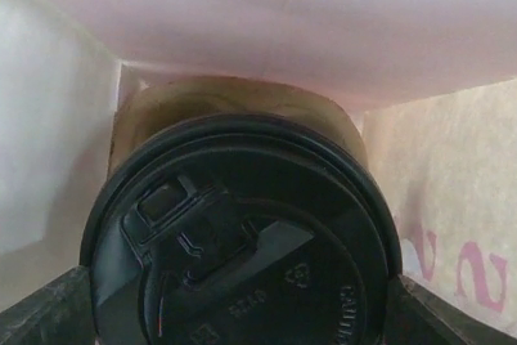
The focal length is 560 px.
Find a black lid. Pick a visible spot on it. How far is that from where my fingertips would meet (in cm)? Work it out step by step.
Where the fingertips would meet: pixel (240, 286), depth ≈ 14.9 cm
Black lid: pixel (241, 259), depth ≈ 13.2 cm
Ahead = object depth - fingertip depth = 13.2 - 14.9 = -1.7 cm
Right of the fingertips ≈ 0.0 cm
Down from the fingertips ≈ -0.8 cm
Distance = √(ahead² + right² + down²) = √((-1.7)² + 0.0² + (-0.8)²) = 1.9 cm
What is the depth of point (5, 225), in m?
0.133
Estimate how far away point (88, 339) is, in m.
0.136
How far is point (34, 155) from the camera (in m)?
0.141
